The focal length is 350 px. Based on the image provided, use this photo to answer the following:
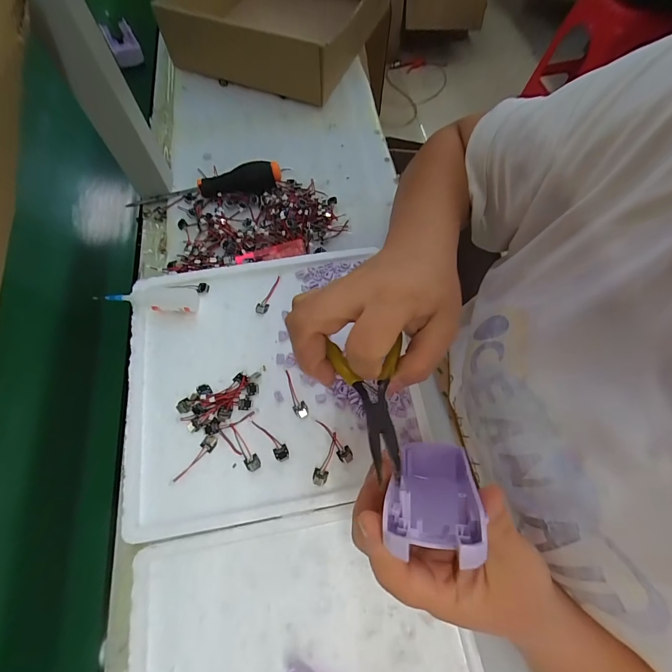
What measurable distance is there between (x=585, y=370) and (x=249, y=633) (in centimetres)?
30.5

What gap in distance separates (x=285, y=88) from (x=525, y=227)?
18.87 inches

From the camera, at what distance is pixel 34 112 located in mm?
338

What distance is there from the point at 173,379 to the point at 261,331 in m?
0.097

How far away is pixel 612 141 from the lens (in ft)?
0.679

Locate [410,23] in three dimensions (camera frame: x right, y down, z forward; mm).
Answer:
(275, -1150, 1270)

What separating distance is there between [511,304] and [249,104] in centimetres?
47.1

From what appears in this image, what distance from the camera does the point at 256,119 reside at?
1.635 ft

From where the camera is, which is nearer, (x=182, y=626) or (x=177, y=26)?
(x=182, y=626)

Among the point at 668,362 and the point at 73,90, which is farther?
the point at 73,90

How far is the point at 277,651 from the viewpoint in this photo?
26.1 centimetres

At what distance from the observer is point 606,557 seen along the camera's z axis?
195mm

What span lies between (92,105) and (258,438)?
36.6cm

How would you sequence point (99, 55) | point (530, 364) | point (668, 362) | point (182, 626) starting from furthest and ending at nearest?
point (99, 55), point (182, 626), point (530, 364), point (668, 362)

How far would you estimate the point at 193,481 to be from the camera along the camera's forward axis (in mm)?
305

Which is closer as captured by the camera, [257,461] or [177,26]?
[257,461]

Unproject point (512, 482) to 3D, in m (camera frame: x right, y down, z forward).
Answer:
(0.126, 0.104, 0.246)

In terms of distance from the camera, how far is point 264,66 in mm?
510

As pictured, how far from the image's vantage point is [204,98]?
0.511 m

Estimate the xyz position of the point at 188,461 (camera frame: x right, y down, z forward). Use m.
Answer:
(-0.132, 0.113, 0.310)

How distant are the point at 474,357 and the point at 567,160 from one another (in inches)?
5.81

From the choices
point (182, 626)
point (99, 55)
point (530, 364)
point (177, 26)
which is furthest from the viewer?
point (177, 26)

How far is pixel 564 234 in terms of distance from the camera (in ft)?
0.770
